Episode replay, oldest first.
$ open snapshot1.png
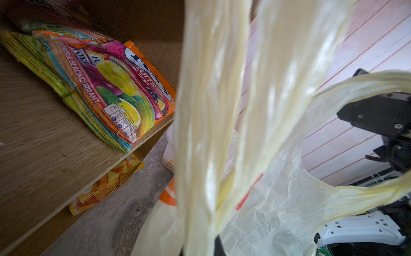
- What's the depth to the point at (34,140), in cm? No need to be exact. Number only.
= 11
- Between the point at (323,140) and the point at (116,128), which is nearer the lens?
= point at (116,128)
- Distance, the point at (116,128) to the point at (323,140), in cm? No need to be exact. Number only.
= 79
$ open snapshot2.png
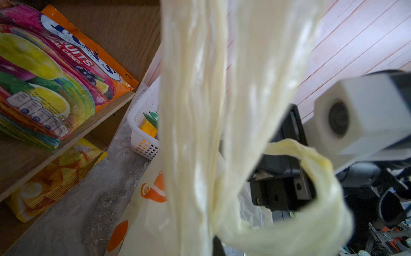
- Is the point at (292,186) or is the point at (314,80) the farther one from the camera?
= point at (314,80)
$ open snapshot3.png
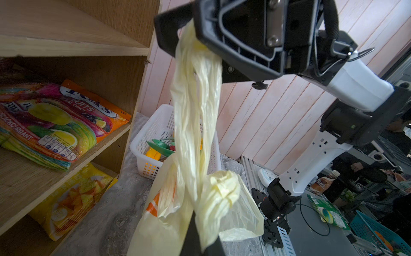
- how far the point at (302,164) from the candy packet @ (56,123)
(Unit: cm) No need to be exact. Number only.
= 54
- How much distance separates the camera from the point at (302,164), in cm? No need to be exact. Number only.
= 41
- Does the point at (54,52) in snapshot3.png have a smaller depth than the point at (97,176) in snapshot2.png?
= Yes
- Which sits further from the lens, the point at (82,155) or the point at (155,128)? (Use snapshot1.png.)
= point at (155,128)
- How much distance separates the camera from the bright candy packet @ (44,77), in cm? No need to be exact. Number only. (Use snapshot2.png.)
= 13
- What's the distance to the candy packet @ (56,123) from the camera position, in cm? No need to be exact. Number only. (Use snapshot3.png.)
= 19
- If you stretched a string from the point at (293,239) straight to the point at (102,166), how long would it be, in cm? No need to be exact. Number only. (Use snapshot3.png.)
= 65
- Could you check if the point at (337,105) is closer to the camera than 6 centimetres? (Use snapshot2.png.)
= No
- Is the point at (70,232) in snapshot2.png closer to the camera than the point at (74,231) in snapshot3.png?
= Yes
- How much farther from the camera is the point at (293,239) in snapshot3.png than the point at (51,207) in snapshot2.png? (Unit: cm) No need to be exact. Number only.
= 27
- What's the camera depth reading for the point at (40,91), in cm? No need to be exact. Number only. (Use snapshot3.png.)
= 23
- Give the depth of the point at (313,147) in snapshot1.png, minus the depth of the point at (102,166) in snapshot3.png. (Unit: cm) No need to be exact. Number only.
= 28
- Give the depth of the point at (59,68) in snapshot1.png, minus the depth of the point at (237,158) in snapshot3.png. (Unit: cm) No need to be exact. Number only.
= -70
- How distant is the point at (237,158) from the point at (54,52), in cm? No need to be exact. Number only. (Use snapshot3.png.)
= 82
